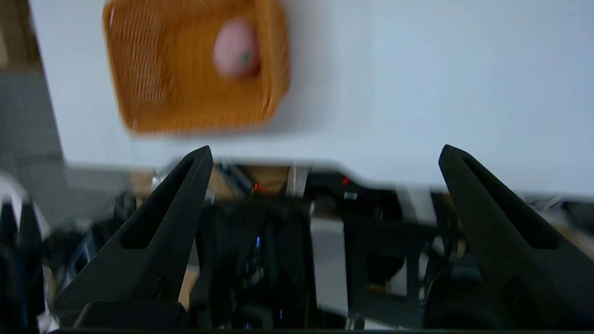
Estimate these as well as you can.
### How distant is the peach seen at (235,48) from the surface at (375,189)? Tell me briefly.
They're about 0.255 m apart.

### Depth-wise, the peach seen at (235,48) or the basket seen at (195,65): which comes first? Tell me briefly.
The peach sits closer.

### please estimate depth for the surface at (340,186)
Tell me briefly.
0.413 m or so.

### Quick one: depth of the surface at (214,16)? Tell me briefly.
0.449 m or so.

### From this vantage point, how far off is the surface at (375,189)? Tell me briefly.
Depth: 0.387 m.

